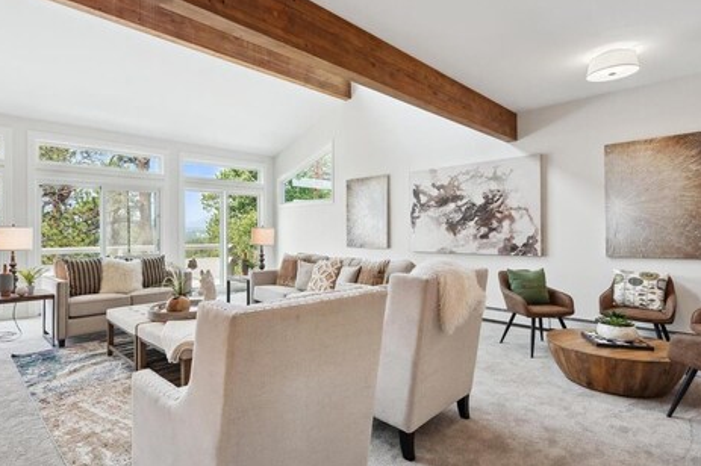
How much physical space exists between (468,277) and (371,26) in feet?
5.91

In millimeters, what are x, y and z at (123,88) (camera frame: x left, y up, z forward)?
(2862, 1815, 4692)

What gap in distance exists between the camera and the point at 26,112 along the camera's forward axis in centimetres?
469

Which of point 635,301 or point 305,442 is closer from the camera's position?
point 305,442

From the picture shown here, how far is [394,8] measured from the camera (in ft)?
8.10

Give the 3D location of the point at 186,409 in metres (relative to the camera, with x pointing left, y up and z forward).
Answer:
(0.52, -0.56, 1.20)

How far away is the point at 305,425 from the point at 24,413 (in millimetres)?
2201

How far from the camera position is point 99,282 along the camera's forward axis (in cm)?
428

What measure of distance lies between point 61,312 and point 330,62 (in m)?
3.46

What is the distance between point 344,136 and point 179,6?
15.6 ft

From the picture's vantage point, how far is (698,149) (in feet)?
12.2

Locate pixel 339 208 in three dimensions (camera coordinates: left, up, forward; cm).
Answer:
(20, 42, 658)

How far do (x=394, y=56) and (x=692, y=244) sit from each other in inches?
124

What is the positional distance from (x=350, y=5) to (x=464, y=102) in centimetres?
184

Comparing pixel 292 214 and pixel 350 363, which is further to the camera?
pixel 292 214

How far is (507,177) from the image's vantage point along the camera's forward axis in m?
4.76

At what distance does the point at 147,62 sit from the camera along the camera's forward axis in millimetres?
4411

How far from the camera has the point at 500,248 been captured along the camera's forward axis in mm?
4803

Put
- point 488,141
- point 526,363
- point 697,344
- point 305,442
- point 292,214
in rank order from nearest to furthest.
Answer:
point 305,442
point 697,344
point 526,363
point 488,141
point 292,214

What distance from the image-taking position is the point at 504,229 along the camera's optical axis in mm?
4772

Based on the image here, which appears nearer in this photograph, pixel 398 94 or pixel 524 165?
pixel 398 94

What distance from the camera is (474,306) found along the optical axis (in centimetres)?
219

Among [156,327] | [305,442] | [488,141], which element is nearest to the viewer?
[305,442]
